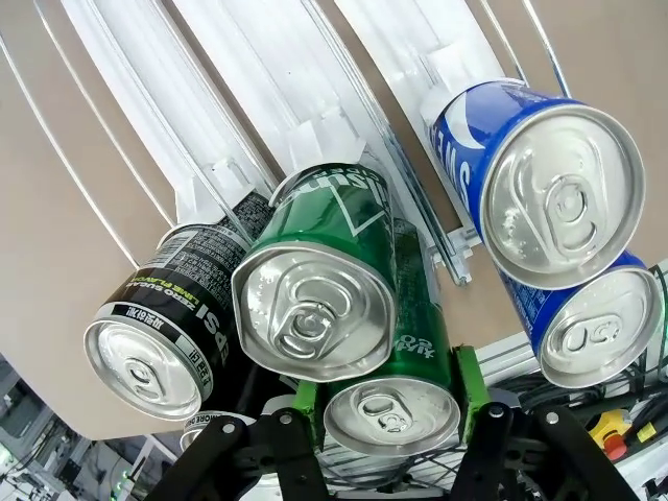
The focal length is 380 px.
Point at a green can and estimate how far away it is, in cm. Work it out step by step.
Location: (314, 282)
Opposite edges: (234, 275), (393, 271)
Apparent size = √((393 − 234)² + (275 − 271)²) = 159 px
Physical size ≈ 4.6 cm
Depth = focal length × physical size ÷ apparent size = 380 × 4.6 ÷ 159 = 11.0 cm
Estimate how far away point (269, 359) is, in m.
0.119
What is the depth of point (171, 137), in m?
0.225
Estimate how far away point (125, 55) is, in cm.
20.1
